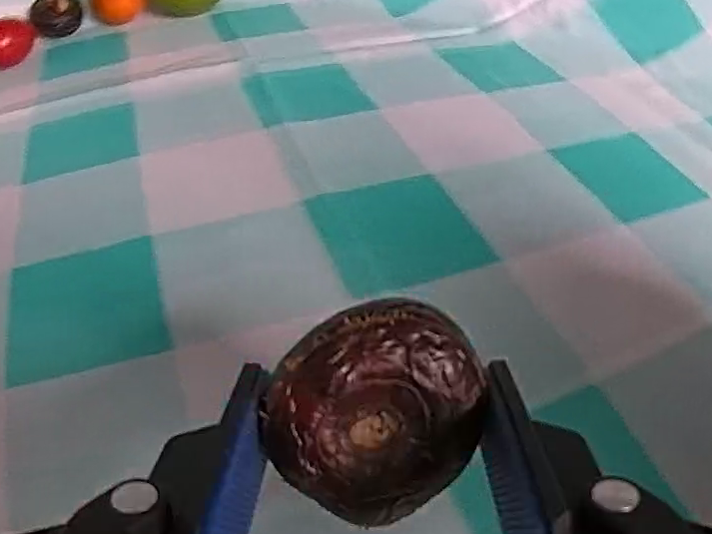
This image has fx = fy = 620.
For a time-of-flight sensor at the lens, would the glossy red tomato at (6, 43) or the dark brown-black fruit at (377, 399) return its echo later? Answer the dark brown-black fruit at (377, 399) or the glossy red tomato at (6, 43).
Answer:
The glossy red tomato
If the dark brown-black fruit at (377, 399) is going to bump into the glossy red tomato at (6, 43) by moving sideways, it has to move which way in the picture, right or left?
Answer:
Left
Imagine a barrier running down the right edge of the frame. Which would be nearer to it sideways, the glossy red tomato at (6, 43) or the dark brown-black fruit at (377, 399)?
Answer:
The dark brown-black fruit
